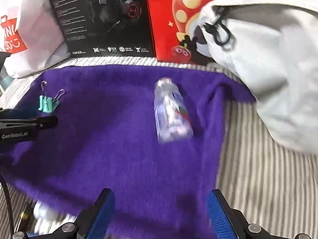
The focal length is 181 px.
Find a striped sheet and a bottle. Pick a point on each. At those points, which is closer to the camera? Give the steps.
Striped sheet: pixel (290, 210), depth: about 15.4 cm
Bottle: pixel (172, 110), depth: about 19.2 cm
Compare the depths: 15.4 < 19.2
Closer: striped sheet
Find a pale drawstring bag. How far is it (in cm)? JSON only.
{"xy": [290, 69], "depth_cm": 12.4}
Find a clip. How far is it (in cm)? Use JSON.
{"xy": [48, 102], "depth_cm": 25.5}
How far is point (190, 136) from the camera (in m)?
0.20
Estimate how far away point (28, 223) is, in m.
0.17
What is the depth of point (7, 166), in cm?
21.3
